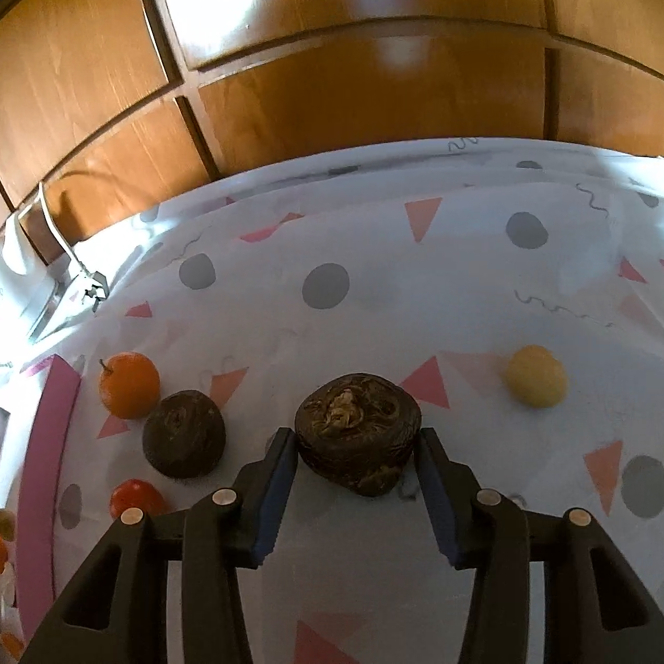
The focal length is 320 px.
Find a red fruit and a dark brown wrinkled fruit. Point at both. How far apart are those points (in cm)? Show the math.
Red fruit: pixel (135, 497), depth ≈ 10.7 cm
Dark brown wrinkled fruit: pixel (357, 434), depth ≈ 10.7 cm
Offset in the image plane ≈ 10.5 cm
Depth offset = 10.7 - 10.7 = 0.0 cm
Straight-line distance = √(offset in the image plane² + depth offset²) = √(10.5² + 0.0²) = 10.5 cm
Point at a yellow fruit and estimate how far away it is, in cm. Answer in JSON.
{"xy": [537, 377], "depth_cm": 12.0}
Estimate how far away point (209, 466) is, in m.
0.129
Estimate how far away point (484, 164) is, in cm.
25.9
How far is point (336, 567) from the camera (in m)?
0.102
